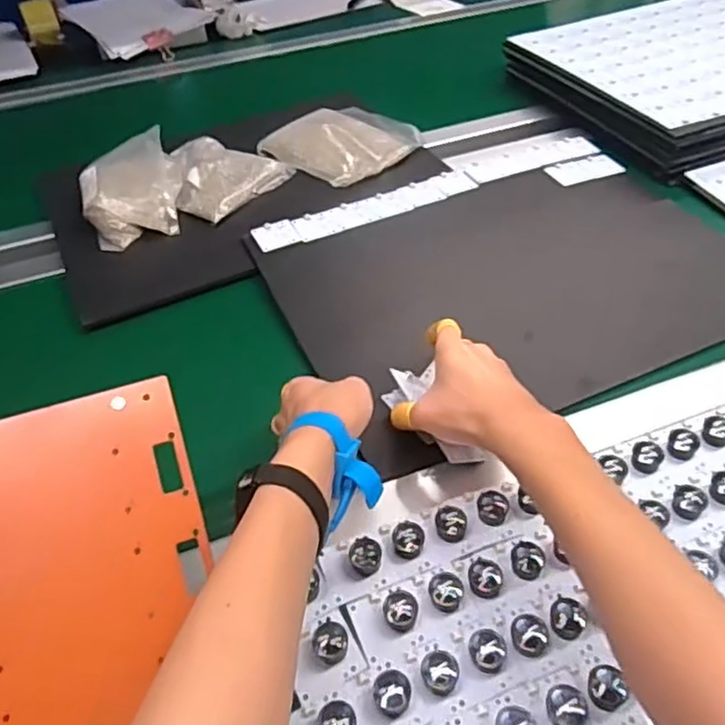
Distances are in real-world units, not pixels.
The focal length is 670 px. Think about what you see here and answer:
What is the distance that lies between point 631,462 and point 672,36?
2.534 ft

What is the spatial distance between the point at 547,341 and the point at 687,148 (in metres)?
0.35

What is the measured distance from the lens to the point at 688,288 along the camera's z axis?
27.33 inches

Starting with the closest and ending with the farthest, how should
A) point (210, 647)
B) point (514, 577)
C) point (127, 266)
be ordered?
point (210, 647)
point (514, 577)
point (127, 266)

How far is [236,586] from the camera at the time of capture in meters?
0.31

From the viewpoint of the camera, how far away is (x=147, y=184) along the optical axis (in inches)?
31.15

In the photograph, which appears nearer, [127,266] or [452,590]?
[452,590]

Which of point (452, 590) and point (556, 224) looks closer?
point (452, 590)

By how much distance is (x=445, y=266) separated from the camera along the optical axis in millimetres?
736

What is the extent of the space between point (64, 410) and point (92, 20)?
1.23 metres

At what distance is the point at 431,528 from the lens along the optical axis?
50.6cm

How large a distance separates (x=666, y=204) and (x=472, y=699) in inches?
23.89

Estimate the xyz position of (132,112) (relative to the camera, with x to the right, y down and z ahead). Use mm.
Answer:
(-423, -461, 1187)

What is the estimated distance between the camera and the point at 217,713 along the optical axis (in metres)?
0.26

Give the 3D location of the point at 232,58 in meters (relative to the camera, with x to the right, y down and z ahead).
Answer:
(-0.246, -0.578, 1.222)

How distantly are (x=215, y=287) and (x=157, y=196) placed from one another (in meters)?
0.14

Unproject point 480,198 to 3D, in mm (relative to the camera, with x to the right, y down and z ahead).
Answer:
(143, -200, 804)

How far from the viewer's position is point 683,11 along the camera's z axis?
106.1cm

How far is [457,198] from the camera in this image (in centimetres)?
80.1

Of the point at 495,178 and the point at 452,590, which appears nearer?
the point at 452,590

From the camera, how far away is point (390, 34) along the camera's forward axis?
1.24m

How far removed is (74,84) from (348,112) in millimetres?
539

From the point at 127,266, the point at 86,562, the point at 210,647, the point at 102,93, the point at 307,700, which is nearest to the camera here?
the point at 210,647
